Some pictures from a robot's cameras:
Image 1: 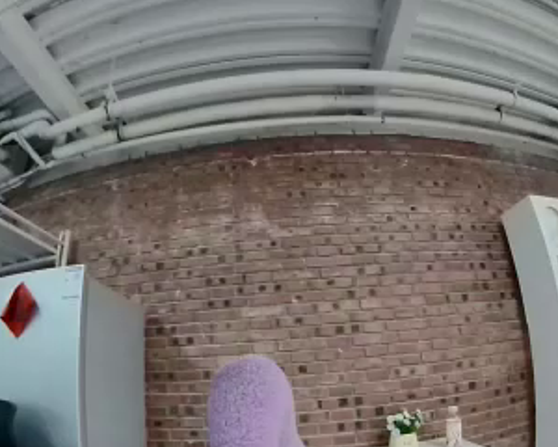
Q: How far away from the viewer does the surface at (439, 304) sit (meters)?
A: approximately 1.37 meters
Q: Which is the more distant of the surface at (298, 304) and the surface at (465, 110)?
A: the surface at (465, 110)
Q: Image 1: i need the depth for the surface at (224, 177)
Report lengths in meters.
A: approximately 1.70 meters
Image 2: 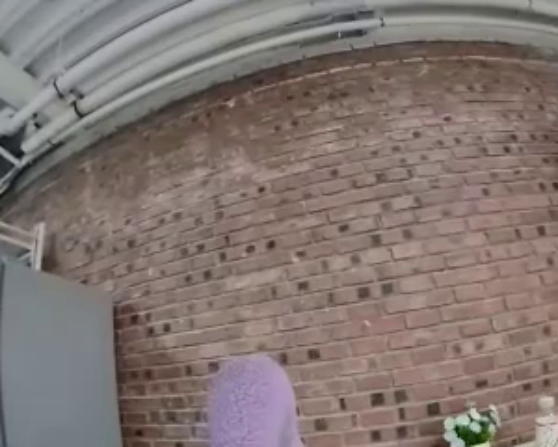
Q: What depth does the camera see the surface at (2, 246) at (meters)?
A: approximately 1.10 meters
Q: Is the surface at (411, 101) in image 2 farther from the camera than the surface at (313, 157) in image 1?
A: no
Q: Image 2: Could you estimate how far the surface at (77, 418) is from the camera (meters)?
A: approximately 0.61 meters
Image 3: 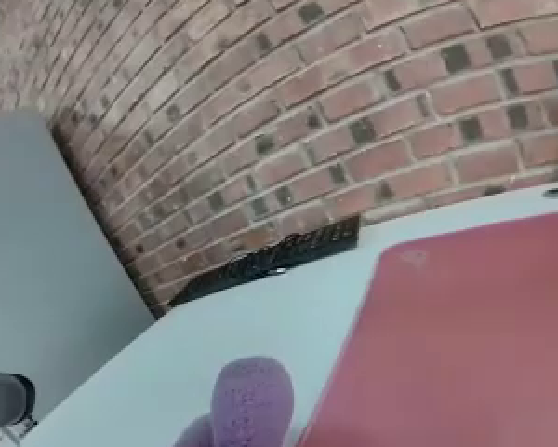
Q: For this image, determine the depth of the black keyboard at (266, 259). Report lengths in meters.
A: approximately 0.52 meters
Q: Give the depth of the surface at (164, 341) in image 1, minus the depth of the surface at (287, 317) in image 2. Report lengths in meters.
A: 0.31 meters
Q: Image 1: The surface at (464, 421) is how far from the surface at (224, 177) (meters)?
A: approximately 1.88 meters
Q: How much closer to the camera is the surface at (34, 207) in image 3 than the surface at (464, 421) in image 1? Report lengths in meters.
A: 0.44 meters
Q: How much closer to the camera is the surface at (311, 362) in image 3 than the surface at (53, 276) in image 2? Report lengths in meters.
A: 0.53 meters
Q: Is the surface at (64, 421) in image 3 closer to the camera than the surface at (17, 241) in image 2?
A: yes
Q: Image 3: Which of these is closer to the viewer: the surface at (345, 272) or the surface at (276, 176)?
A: the surface at (345, 272)
